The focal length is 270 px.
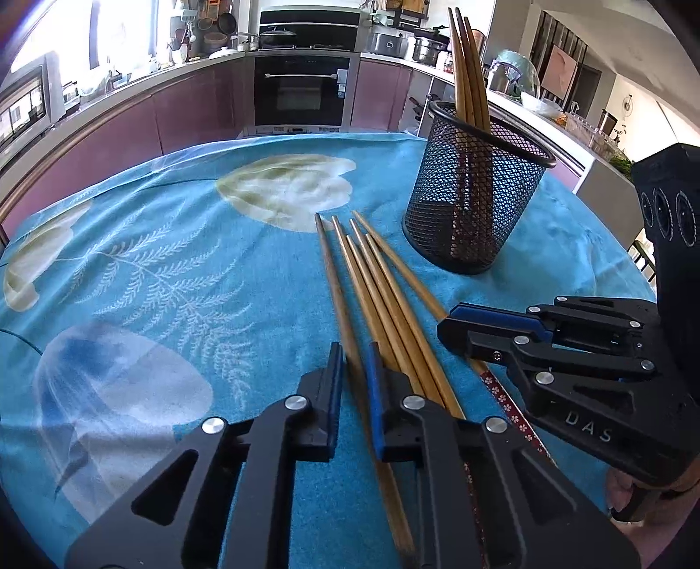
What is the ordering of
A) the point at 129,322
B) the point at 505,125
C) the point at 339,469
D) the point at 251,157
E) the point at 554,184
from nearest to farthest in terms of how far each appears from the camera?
the point at 339,469
the point at 129,322
the point at 505,125
the point at 251,157
the point at 554,184

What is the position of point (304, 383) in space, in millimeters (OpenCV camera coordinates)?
(-18, 37, 95)

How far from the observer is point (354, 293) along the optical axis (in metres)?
0.156

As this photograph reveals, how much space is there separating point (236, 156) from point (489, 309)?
0.851 ft

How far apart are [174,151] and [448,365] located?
4.077 ft

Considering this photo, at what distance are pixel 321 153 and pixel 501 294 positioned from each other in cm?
22.0

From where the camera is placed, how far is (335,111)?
192.4 cm

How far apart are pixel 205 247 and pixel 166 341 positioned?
0.235 feet

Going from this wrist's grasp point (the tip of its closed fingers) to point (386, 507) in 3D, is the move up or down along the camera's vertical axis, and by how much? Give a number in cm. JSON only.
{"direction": "down", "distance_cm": 6.0}

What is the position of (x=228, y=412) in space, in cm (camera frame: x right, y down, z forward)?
(-5.6, 5.8, 10.3)

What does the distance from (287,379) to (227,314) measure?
5.0 cm

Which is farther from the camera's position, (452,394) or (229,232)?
(229,232)

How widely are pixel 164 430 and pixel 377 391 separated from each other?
100 mm

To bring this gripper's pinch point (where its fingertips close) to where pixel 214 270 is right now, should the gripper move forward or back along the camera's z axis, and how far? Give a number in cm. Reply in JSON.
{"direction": "forward", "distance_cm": 2.0}

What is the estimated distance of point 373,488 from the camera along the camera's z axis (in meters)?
0.090

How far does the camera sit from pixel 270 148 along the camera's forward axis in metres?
0.247

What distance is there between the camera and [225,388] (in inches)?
4.31

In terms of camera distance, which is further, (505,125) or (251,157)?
(251,157)

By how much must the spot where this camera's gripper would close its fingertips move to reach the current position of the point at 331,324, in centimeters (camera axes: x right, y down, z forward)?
(-1.1, -1.3, 1.0)

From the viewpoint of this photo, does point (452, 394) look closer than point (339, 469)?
No

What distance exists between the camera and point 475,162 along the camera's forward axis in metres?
0.124

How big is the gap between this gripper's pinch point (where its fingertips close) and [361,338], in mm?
10

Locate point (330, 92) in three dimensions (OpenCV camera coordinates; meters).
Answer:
(-0.174, -1.537, 1.779)

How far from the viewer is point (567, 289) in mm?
185

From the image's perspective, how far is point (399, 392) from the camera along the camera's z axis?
8.7 centimetres

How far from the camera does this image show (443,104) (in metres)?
0.148

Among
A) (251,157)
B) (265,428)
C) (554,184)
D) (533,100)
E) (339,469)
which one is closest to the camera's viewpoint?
(265,428)
